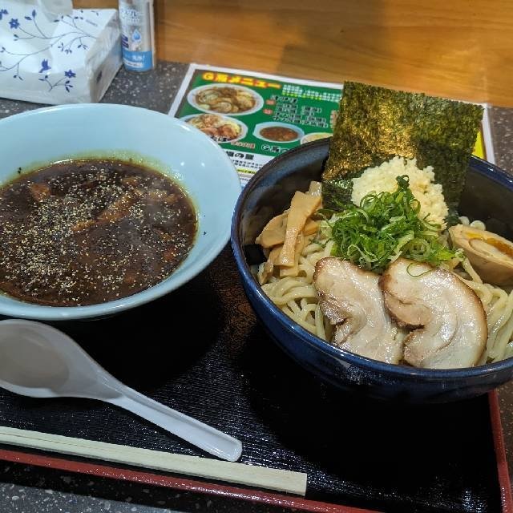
Q: distance between the minced garlic mound @ <416, 186> and the nori seaweed sheet @ <399, 136>?
(A) 8.5cm
(B) 3.7cm
(C) 2.4cm
(D) 5.6cm
Answer: (B) 3.7cm
Tell me the distance from the camera to the minced garlic mound.
(A) 34.1cm
(B) 57.2cm
Answer: (B) 57.2cm
I want to know how far the spot at <70, 86> is from the camera.
(A) 50.5cm
(B) 78.1cm
(C) 32.7cm
(D) 120.7cm
Answer: (B) 78.1cm
Give me the depth of the chopped green onion.
(A) 54.6cm
(B) 35.1cm
(C) 132.0cm
(D) 84.9cm
Answer: (A) 54.6cm
For my depth test, please say which of the spot at <460, 55> and the chashu pork slice @ <435, 315> is the farther object.
(A) the chashu pork slice @ <435, 315>
(B) the spot at <460, 55>
Answer: (B) the spot at <460, 55>
Tell me the distance from the viewpoint to the nori seaweed sheet.
(A) 266.7cm
(B) 57.8cm
(C) 124.1cm
(D) 573.0cm
Answer: (B) 57.8cm
What's the distance to the spot at <18, 270> from the camera position?
(A) 102.3cm
(B) 57.2cm
Answer: (B) 57.2cm
